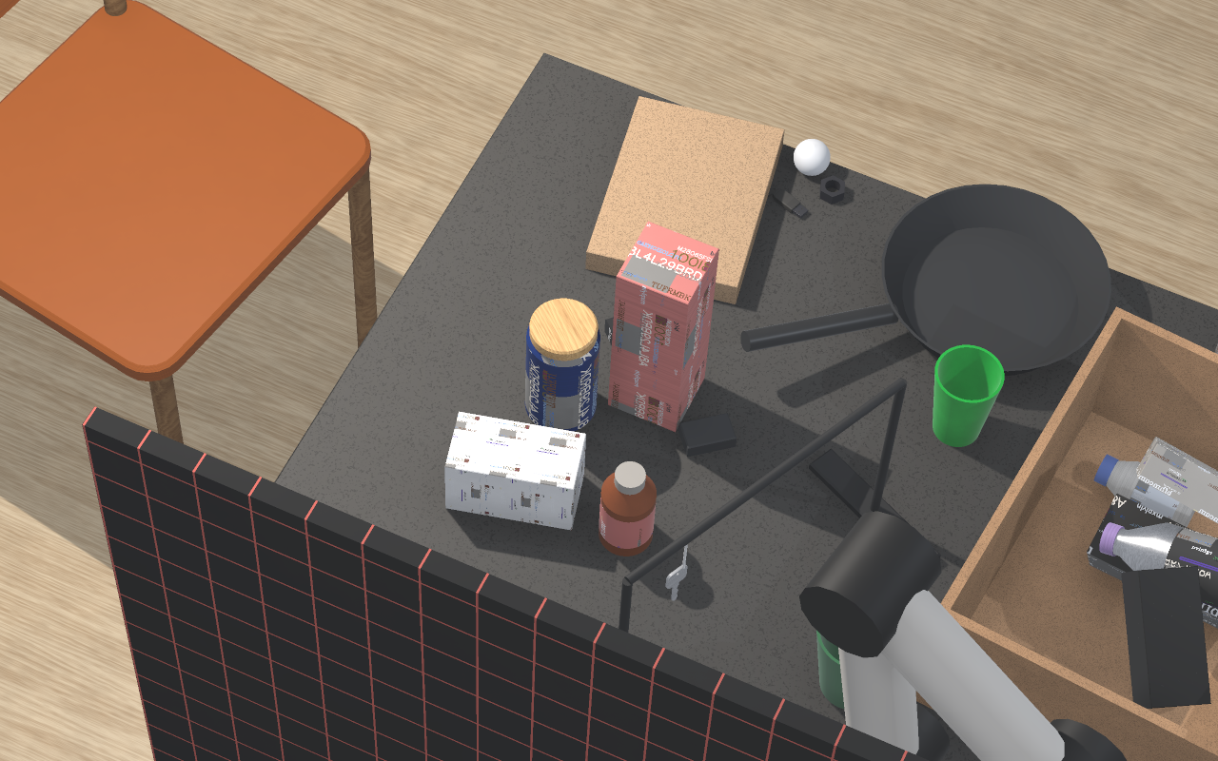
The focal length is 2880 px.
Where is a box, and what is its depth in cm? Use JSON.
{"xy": [515, 470], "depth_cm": 279.7}
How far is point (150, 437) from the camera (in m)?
2.363
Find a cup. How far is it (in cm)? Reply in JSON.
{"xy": [964, 393], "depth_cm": 292.8}
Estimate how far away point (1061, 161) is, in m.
4.127
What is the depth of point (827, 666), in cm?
269.1
